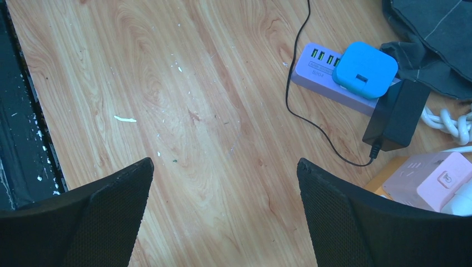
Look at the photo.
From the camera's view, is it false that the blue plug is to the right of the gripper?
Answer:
no
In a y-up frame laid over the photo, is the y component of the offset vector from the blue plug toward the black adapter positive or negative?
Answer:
negative
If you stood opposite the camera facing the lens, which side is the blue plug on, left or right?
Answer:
left
